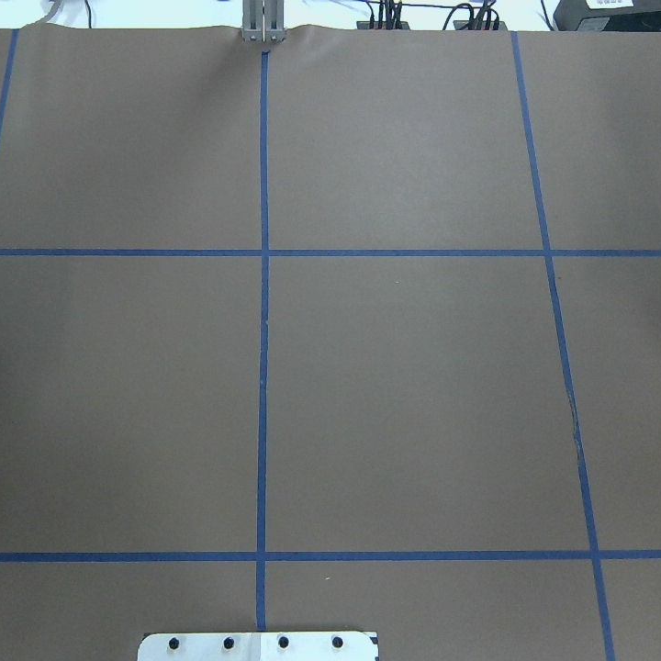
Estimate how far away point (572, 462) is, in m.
0.799
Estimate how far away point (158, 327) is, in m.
0.863
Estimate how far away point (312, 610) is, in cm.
73.9
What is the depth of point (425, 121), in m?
0.985
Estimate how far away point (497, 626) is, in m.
0.734
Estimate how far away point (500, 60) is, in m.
1.028
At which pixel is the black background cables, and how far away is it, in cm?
(390, 11), 113.1 cm
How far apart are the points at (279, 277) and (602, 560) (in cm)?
53.3
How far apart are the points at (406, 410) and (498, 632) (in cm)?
27.3
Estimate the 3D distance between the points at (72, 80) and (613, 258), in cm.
85.2
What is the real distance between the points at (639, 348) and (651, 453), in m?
0.141
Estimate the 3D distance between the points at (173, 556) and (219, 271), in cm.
37.5
